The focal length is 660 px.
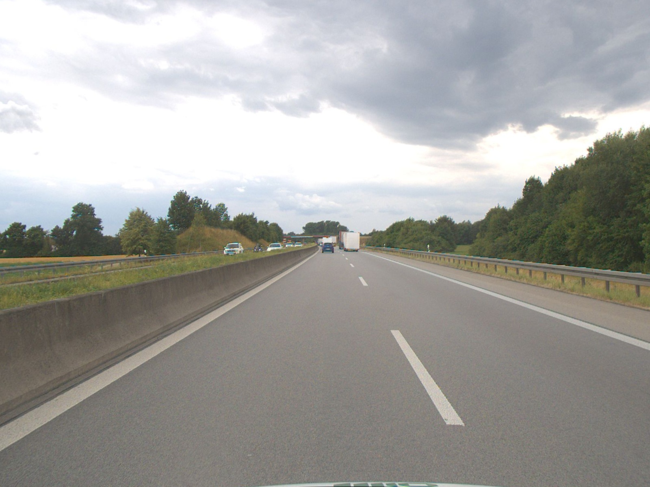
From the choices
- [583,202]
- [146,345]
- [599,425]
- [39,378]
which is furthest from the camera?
[583,202]

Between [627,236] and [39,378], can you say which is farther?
[627,236]

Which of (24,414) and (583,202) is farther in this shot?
(583,202)

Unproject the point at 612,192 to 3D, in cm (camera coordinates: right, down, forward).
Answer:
(3101, -522, 6949)

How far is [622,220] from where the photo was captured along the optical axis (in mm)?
67503

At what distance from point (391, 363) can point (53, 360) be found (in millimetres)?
3878

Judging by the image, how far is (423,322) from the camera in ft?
40.8

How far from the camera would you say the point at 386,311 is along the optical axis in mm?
14590

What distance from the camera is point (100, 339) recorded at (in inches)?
336

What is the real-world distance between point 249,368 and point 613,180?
67803 mm

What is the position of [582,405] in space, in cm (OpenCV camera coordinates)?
(241, 145, 605)

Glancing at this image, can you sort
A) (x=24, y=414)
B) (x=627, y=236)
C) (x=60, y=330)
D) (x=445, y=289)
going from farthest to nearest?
(x=627, y=236), (x=445, y=289), (x=60, y=330), (x=24, y=414)

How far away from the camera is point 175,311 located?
1227 centimetres

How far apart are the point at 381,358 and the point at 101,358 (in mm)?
3504

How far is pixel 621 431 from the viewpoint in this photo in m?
5.26

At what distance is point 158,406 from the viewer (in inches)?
240

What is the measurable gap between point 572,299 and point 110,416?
1436 cm

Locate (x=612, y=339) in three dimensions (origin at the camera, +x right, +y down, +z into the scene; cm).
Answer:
(454, 145, 1021)

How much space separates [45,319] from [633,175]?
6721 cm

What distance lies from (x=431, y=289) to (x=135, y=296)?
40.0 ft

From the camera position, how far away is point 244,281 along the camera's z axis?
21247 millimetres

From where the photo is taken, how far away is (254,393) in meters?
6.67

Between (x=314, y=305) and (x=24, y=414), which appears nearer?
(x=24, y=414)
